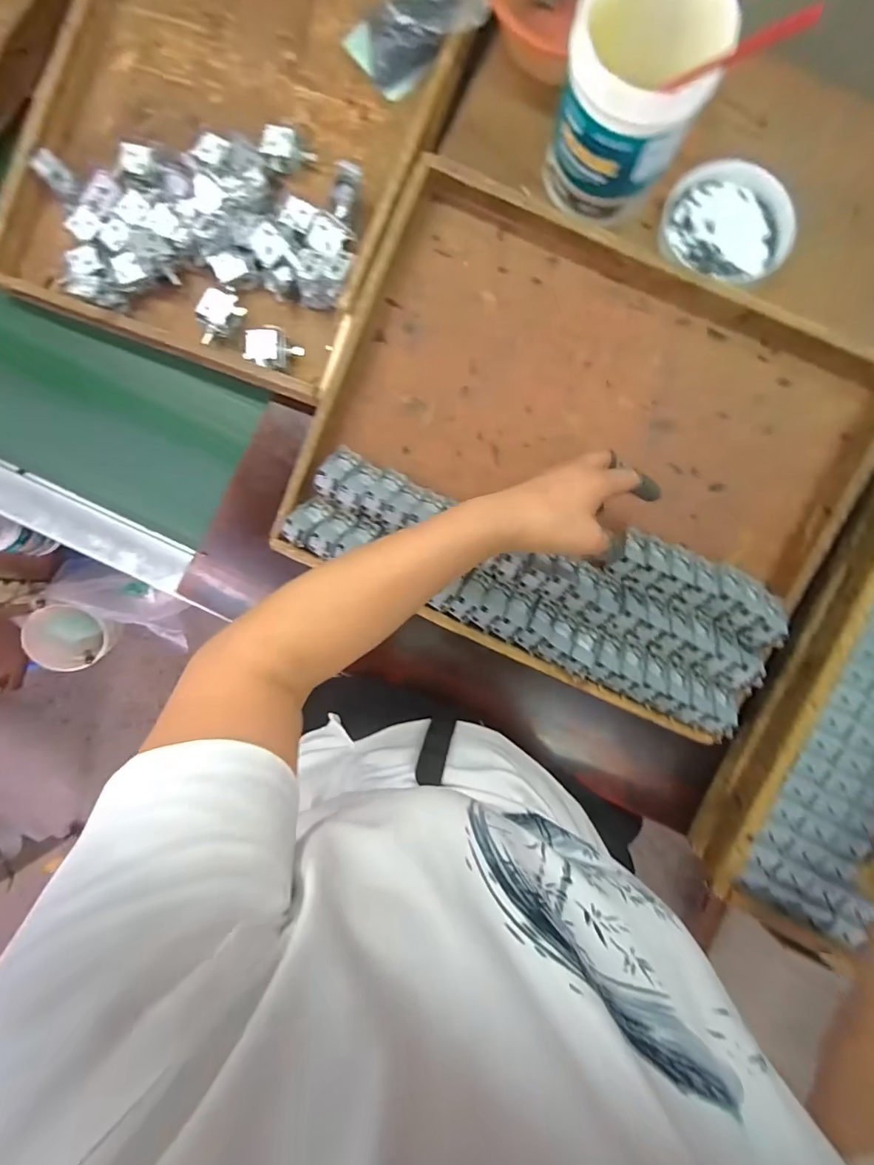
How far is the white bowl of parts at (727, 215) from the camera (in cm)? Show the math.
Edges: (659, 222), (796, 222)
Real span ≈ 14.1 cm
Apparent span = 796 − 659 = 137 px
Focal length ≈ 470 px
Depth = focal length × real span ÷ apparent span = 470 × 14.1 ÷ 137 = 48.4 cm
